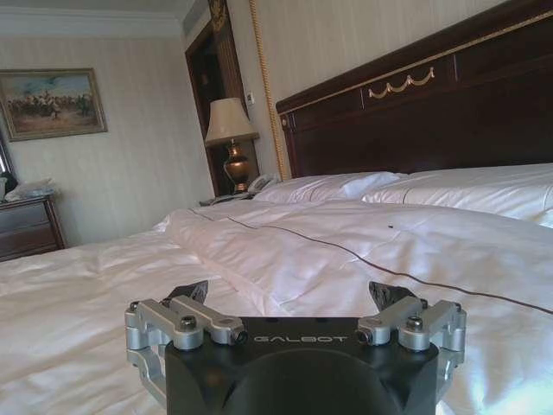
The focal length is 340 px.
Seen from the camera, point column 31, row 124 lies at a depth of 3.06 metres.
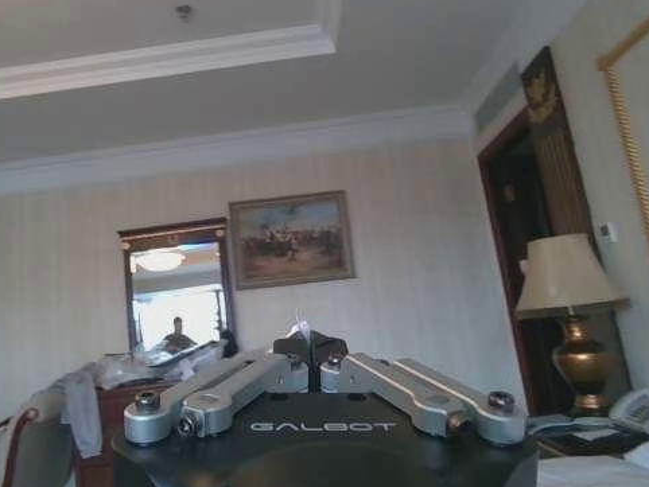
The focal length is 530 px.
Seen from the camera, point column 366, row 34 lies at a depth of 2.71 metres.
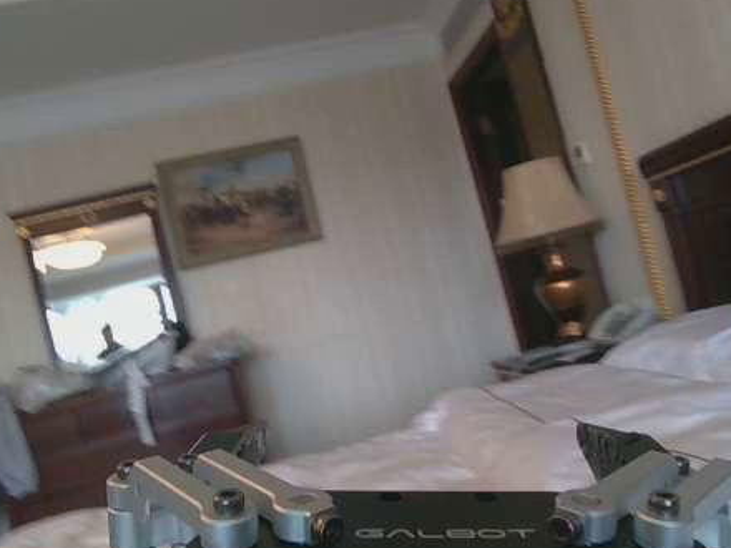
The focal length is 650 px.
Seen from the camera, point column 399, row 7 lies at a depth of 3.65 metres.
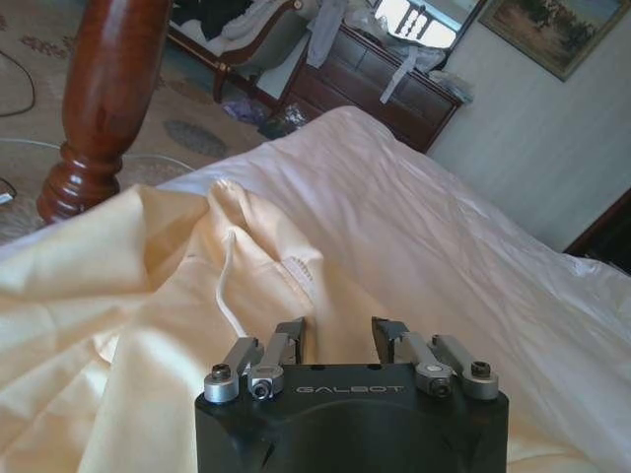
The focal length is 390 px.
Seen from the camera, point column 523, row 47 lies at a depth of 2.92 metres.
